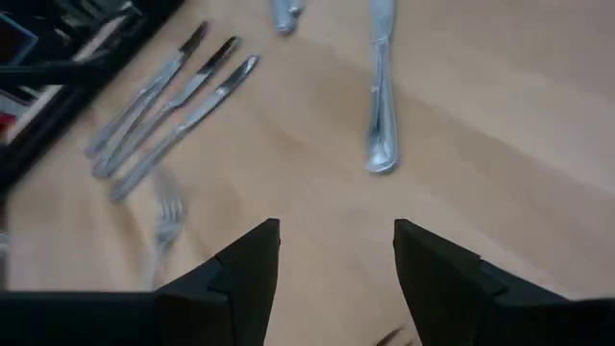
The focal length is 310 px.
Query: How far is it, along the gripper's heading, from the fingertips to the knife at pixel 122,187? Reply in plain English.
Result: Projected onto the approach axis, the distance from the fingertips to the knife at pixel 122,187 comes to 20 cm.
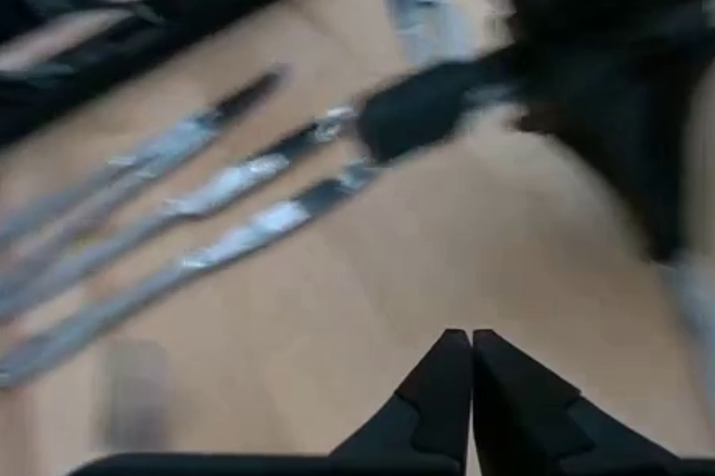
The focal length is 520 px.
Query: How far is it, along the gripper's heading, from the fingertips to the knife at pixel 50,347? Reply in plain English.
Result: Projected onto the approach axis, the distance from the fingertips to the knife at pixel 50,347 comes to 12 cm.
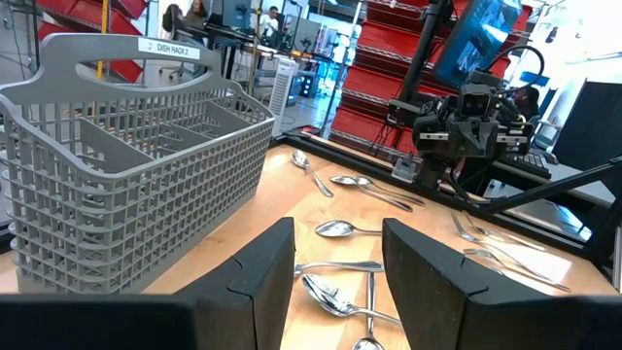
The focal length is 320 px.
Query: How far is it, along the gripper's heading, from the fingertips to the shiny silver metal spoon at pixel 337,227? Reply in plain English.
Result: Projected onto the approach axis, the distance from the fingertips to the shiny silver metal spoon at pixel 337,227 comes to 34 cm.
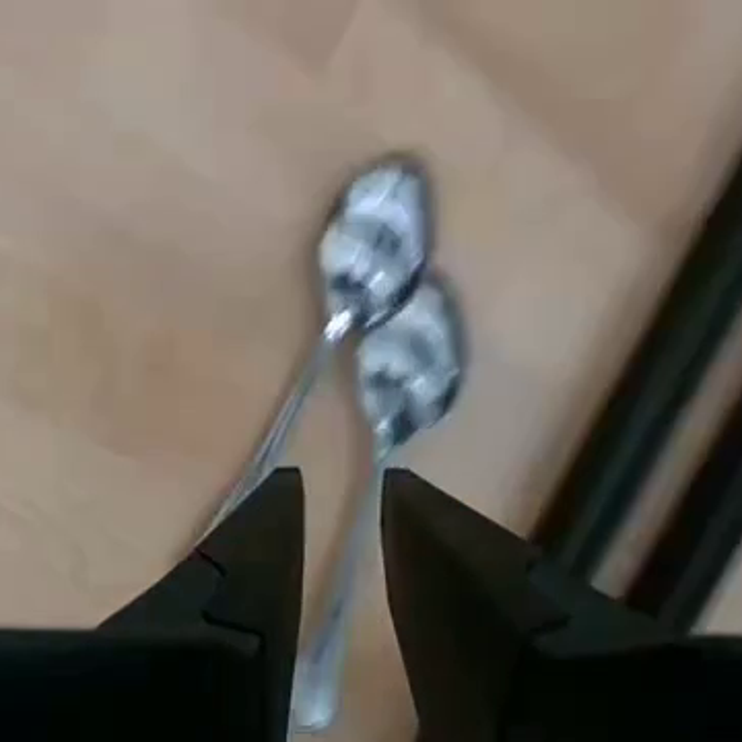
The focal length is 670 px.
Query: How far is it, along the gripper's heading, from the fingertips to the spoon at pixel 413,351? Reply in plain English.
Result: Projected onto the approach axis, the distance from the fingertips to the spoon at pixel 413,351 comes to 13 cm.
